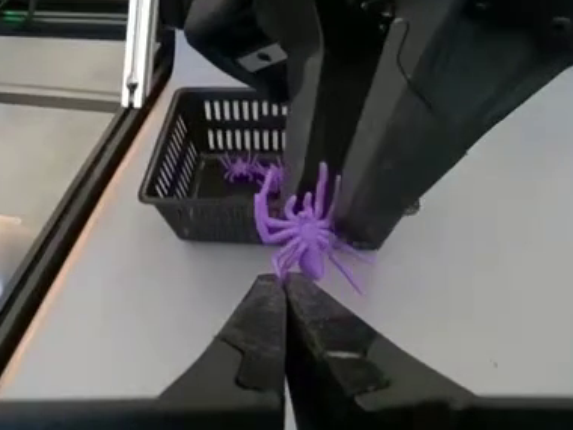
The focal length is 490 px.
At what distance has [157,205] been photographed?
0.276 m

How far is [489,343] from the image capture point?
0.264 metres

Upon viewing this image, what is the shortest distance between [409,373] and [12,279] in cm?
31.3

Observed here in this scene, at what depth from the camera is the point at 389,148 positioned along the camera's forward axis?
0.428 feet

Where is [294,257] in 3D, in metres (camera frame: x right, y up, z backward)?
(0.002, -0.012, -0.136)

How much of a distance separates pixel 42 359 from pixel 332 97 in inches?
8.84

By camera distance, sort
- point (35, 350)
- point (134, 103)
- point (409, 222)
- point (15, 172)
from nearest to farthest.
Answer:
point (35, 350), point (409, 222), point (134, 103), point (15, 172)

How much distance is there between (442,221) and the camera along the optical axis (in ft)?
1.045

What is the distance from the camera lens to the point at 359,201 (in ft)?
0.427

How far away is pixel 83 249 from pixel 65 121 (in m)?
1.582

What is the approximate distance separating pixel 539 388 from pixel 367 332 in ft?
0.693

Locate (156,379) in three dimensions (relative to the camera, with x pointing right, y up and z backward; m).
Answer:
(-0.070, -0.089, -0.258)

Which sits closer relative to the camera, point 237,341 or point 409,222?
point 237,341

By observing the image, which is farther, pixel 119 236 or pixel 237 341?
pixel 119 236

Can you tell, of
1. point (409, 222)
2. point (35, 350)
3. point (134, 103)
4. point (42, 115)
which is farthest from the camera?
point (42, 115)

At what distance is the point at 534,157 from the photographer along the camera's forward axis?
0.355 meters

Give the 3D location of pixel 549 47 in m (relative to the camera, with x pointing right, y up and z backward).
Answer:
(0.068, 0.044, -0.136)

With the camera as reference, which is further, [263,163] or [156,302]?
[263,163]

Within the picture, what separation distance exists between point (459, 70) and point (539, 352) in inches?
7.21

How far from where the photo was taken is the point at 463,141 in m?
0.146

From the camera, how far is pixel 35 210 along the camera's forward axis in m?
1.402

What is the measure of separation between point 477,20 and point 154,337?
222 mm

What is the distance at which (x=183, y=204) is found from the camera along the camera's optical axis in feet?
0.904
